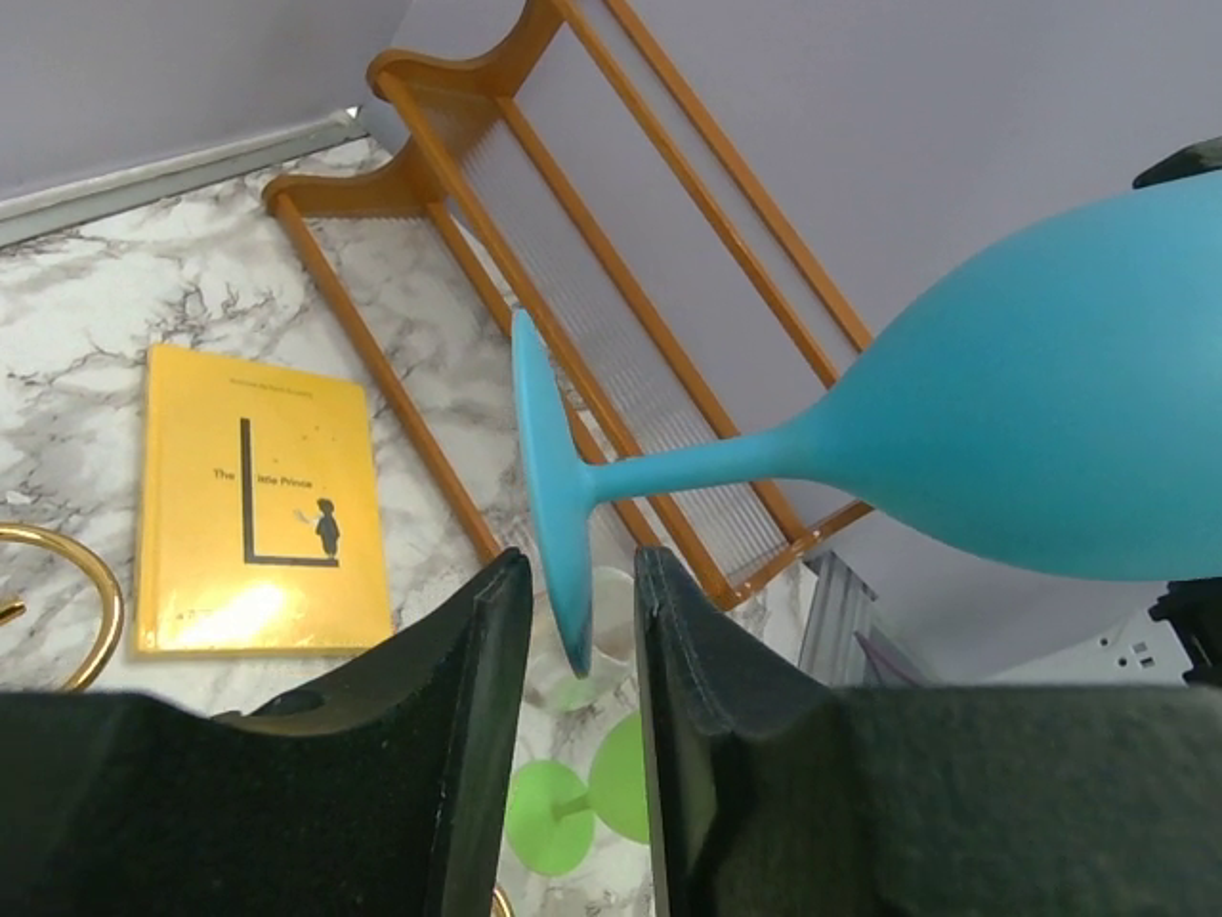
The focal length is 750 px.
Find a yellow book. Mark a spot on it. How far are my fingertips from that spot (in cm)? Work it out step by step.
Where the fingertips would meet: pixel (581, 561), depth ≈ 14.9 cm
Yellow book: pixel (260, 533), depth ≈ 47.6 cm
Ahead = object depth - fingertip depth = 47.6 - 14.9 = 32.7 cm
Right of the fingertips ≈ -22.1 cm
Down from the fingertips ≈ 2.3 cm
Distance = sqrt(ahead^2 + right^2 + down^2) = sqrt(32.7^2 + (-22.1)^2 + 2.3^2) = 39.5 cm
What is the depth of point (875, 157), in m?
0.67
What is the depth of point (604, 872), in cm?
52.3
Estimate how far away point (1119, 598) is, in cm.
80.9
